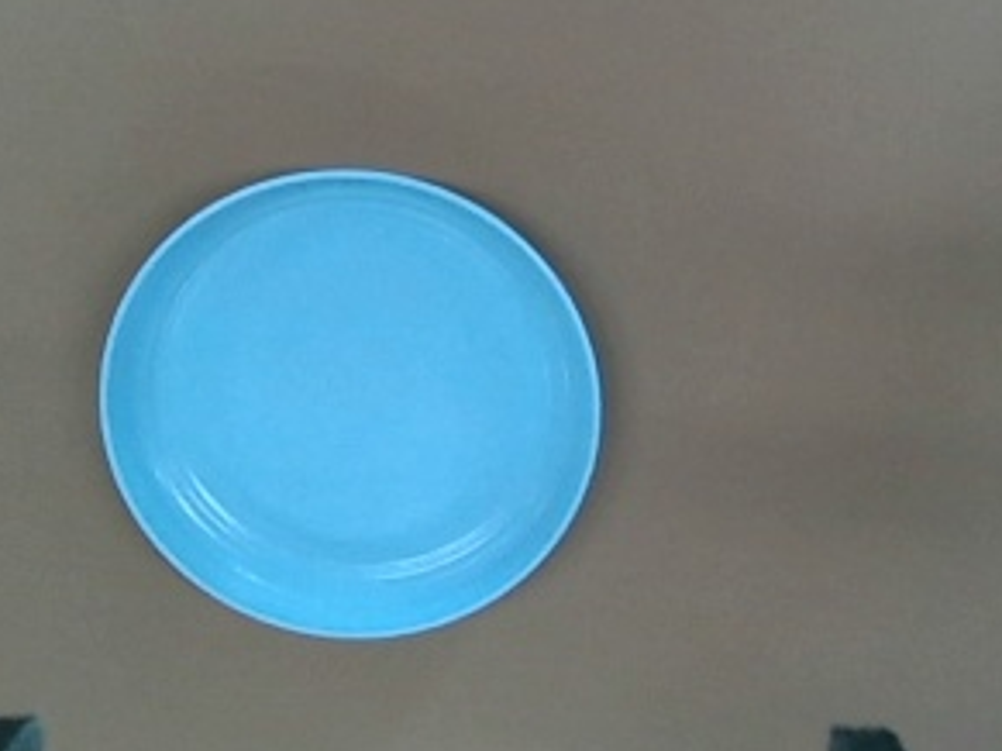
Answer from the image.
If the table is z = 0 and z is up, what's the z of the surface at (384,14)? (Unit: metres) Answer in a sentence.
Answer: It's 0.000 m up.
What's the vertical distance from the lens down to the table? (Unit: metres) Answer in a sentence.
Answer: The camera is at 0.522 m.
